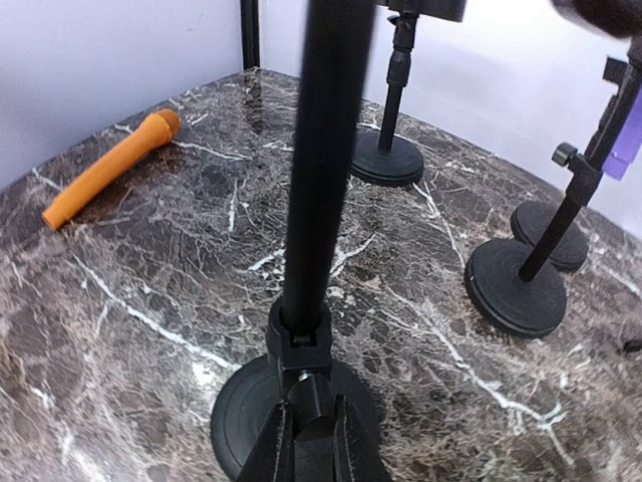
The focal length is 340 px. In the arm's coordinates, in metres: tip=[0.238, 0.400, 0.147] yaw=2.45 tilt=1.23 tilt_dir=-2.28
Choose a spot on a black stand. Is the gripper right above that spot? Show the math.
Black stand: pixel (295, 414)
Going straight down, the gripper lands at: (300, 470)
Offset right in the image ≈ -0.005 m
Offset up in the image ≈ -0.002 m
Image right, in the arm's axes = (cos(yaw), sin(yaw)) = (cos(2.45), sin(2.45)) = (-0.770, 0.638)
Image up, in the arm's axes = (-sin(yaw), cos(yaw)) = (-0.638, -0.770)
Move = offset right × image right + offset up × image up = -0.005 × (-0.770, 0.638) + (-0.002) × (-0.638, -0.770) = (0.005, -0.002) m
Goal = tip + move = (0.238, 0.400) + (0.005, -0.002) = (0.243, 0.398) m
Distance to move = √(0.005² + (-0.002)²) = 0.005 m
Lined up (within 0.02 m)? 0.005 < 0.02, so yes
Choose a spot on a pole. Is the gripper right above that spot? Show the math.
Pole: pixel (339, 25)
Going straight down, the gripper lands at: (300, 470)
Offset right in the image ≈ -0.002 m
Offset up in the image ≈ 0.024 m
Image right, in the arm's axes = (cos(yaw), sin(yaw)) = (cos(2.45), sin(2.45)) = (-0.770, 0.638)
Image up, in the arm's axes = (-sin(yaw), cos(yaw)) = (-0.638, -0.770)
Move = offset right × image right + offset up × image up = -0.002 × (-0.770, 0.638) + 0.024 × (-0.638, -0.770) = (-0.014, -0.020) m
Goal = tip + move = (0.238, 0.400) + (-0.014, -0.020) = (0.224, 0.380) m
Distance to move = √((-0.014)² + (-0.020)²) = 0.024 m
Lined up (within 0.02 m)? 0.024 ≥ 0.02, so no
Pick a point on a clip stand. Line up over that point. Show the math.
Clip stand: pixel (514, 285)
Going straight down, the gripper lands at: (300, 470)
Offset right in the image ≈ 0.191 m
Offset up in the image ≈ 0.139 m
Image right, in the arm's axes = (cos(yaw), sin(yaw)) = (cos(2.45), sin(2.45)) = (-0.770, 0.638)
Image up, in the arm's axes = (-sin(yaw), cos(yaw)) = (-0.638, -0.770)
Move = offset right × image right + offset up × image up = 0.191 × (-0.770, 0.638) + 0.139 × (-0.638, -0.770) = (-0.236, 0.015) m
Goal = tip + move = (0.238, 0.400) + (-0.236, 0.015) = (0.002, 0.415) m
Distance to move = √((-0.236)² + 0.015²) = 0.236 m
Lined up before the move (within 0.02 m)? 0.236 ≥ 0.02, so no
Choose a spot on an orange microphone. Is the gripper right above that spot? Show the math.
Orange microphone: pixel (156, 131)
Going straight down, the gripper lands at: (300, 470)
Offset right in the image ≈ -0.206 m
Offset up in the image ≈ 0.370 m
Image right, in the arm's axes = (cos(yaw), sin(yaw)) = (cos(2.45), sin(2.45)) = (-0.770, 0.638)
Image up, in the arm's axes = (-sin(yaw), cos(yaw)) = (-0.638, -0.770)
Move = offset right × image right + offset up × image up = -0.206 × (-0.770, 0.638) + 0.370 × (-0.638, -0.770) = (-0.077, -0.416) m
Goal = tip + move = (0.238, 0.400) + (-0.077, -0.416) = (0.161, -0.016) m
Distance to move = √((-0.077)² + (-0.416)²) = 0.423 m
Lined up (within 0.02 m)? 0.423 ≥ 0.02, so no
